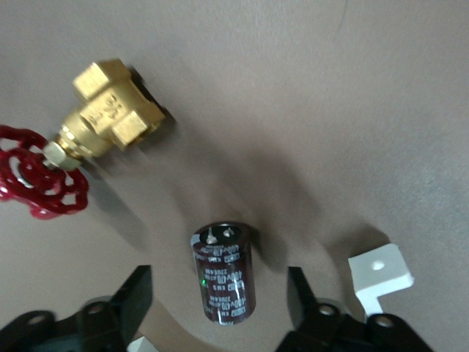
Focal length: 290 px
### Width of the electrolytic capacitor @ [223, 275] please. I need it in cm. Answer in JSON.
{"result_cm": 2.7}

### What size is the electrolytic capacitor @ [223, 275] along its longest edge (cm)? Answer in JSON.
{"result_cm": 5.3}

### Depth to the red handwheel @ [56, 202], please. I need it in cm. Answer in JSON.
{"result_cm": 13.1}

